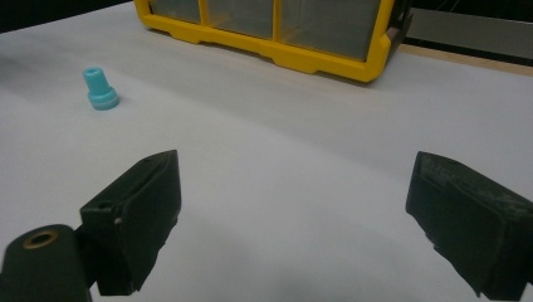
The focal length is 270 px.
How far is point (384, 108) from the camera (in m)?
0.278
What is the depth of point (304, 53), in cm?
32.2
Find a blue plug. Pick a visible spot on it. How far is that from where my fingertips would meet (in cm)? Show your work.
Where the fingertips would meet: pixel (287, 171), depth: about 11.2 cm
Blue plug: pixel (102, 96), depth: about 27.1 cm
Forward = object depth - fingertip depth = 27.1 - 11.2 = 15.9 cm
Right of the fingertips: about -17.2 cm
Down from the fingertips: about -6.3 cm
Straight-line distance = sqrt(forward^2 + right^2 + down^2) = sqrt(15.9^2 + (-17.2)^2 + (-6.3)^2) = 24.3 cm
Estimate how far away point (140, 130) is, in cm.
25.3
